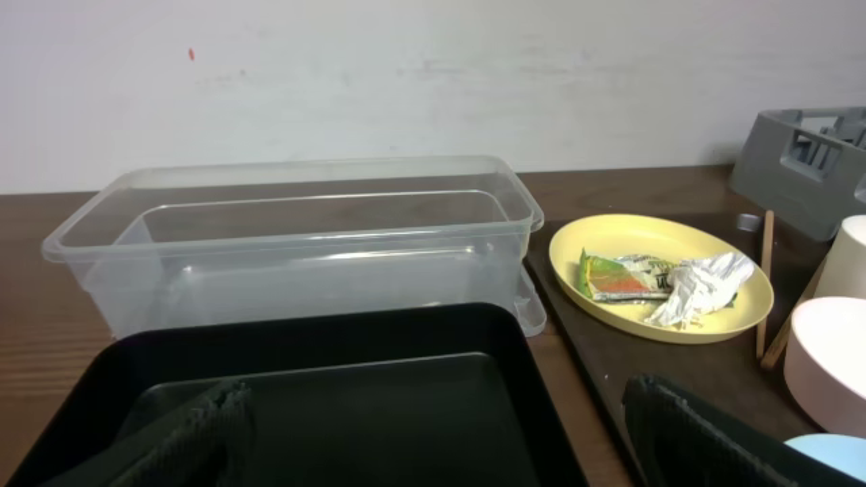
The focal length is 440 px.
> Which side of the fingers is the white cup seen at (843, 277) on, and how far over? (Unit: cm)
Right: 29.8 cm
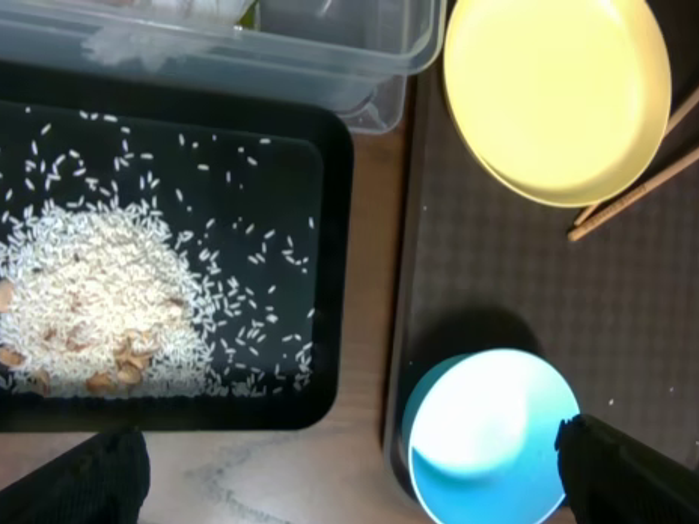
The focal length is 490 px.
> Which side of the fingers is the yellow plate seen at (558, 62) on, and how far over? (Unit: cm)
Right: 15.6 cm
